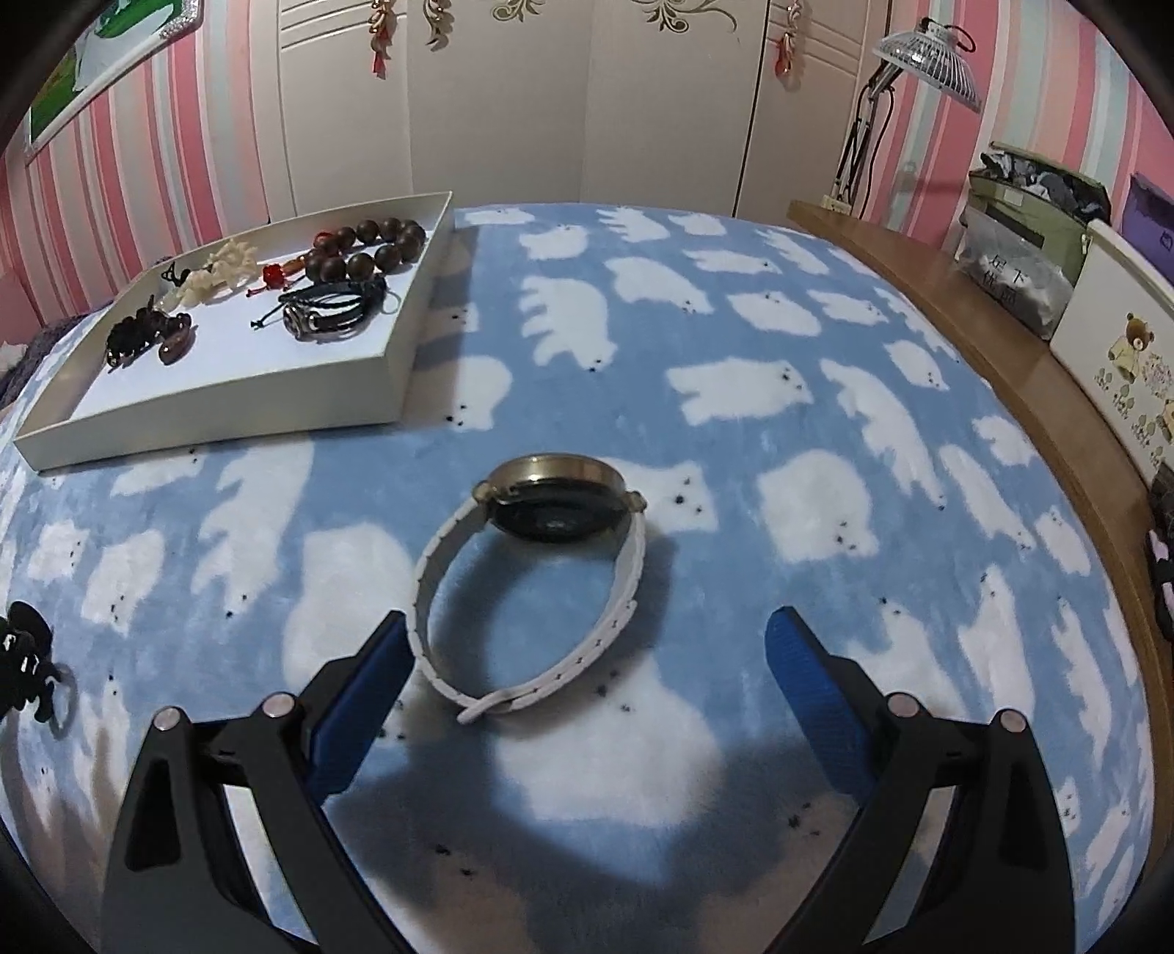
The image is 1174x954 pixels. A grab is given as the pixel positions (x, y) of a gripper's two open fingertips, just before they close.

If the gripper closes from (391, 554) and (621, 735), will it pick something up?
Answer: Yes

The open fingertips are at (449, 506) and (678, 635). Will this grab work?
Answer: Yes

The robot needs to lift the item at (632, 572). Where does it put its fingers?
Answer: [[442, 502], [663, 682]]

